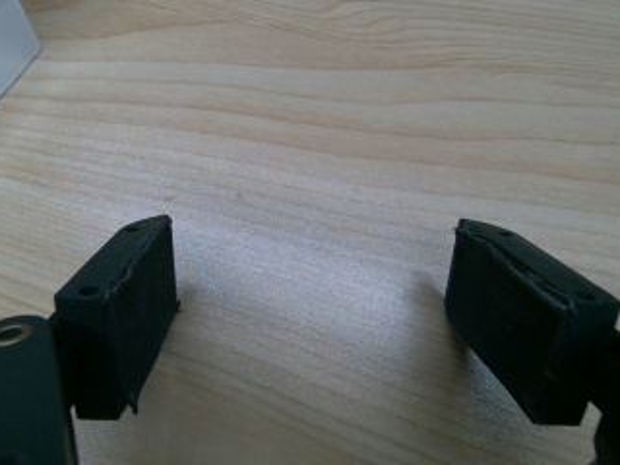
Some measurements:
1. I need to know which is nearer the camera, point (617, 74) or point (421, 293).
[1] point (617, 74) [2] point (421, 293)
[2] point (421, 293)
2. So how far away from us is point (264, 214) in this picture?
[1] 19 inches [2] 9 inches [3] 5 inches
[3] 5 inches
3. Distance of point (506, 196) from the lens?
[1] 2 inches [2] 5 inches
[2] 5 inches
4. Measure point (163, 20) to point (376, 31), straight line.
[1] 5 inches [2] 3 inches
[2] 3 inches
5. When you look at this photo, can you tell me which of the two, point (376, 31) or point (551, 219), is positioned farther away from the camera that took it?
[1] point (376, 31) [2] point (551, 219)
[1] point (376, 31)
